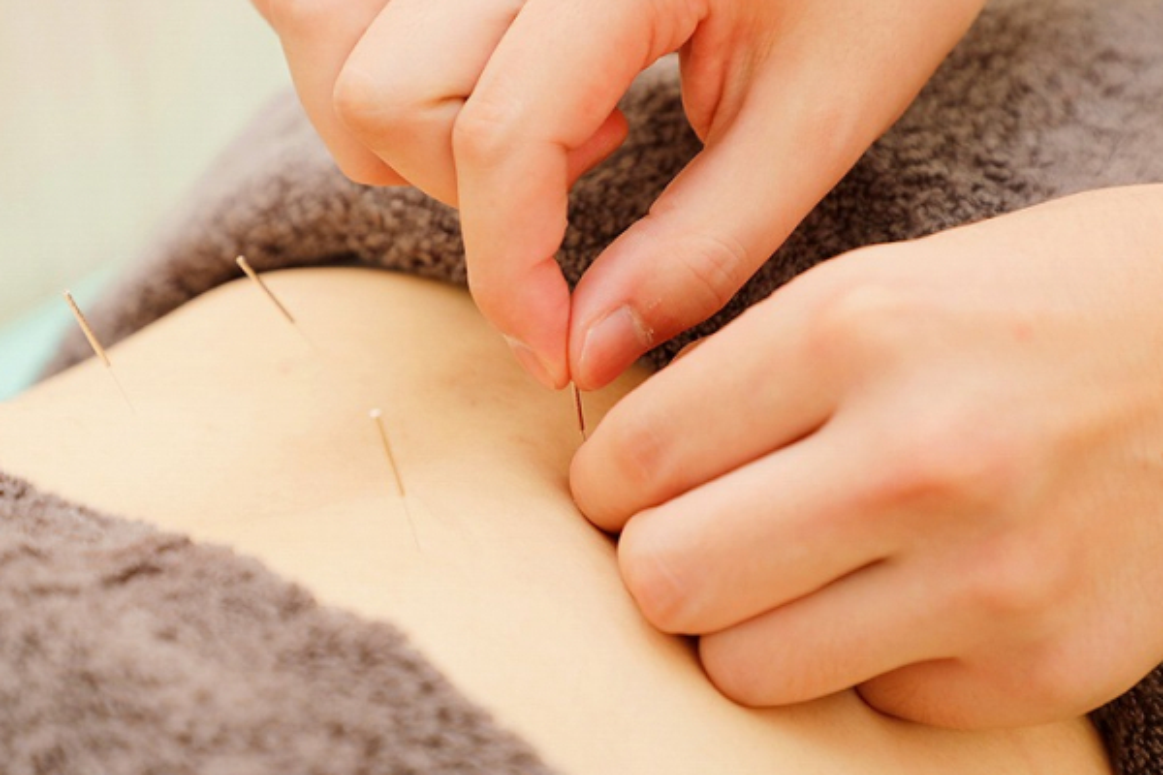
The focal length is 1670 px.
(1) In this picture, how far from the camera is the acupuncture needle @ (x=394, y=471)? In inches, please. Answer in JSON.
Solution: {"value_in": 14.9}
